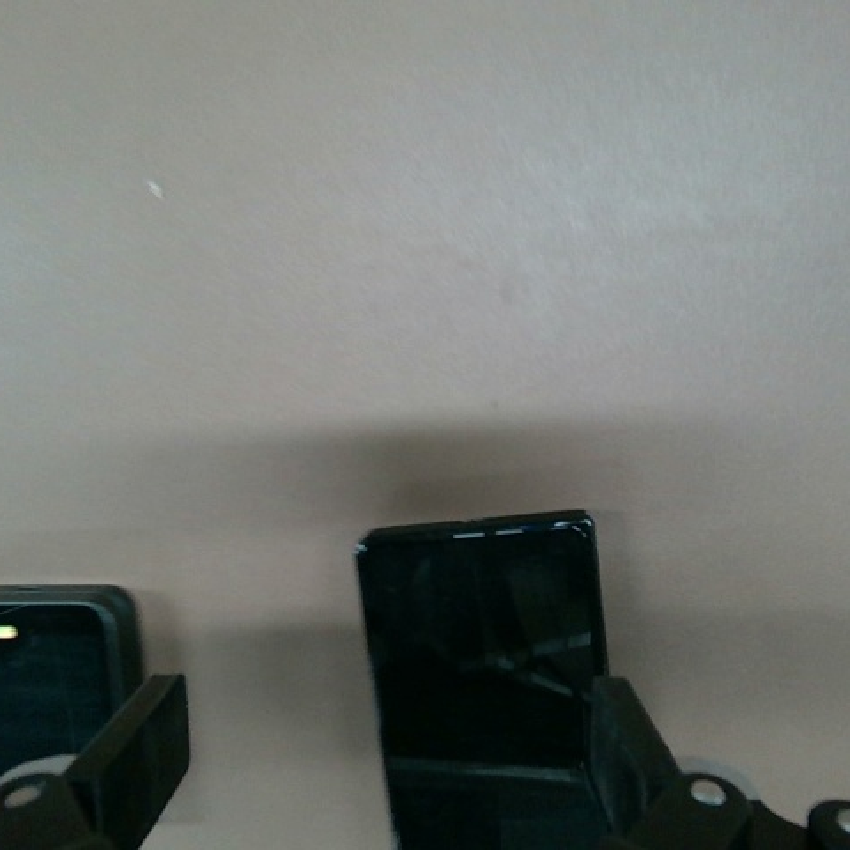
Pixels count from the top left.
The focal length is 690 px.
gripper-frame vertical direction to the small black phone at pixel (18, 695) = down
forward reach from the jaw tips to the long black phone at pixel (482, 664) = 0.038 m
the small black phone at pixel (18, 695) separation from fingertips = 0.133 m
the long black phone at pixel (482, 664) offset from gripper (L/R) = 0.025 m right
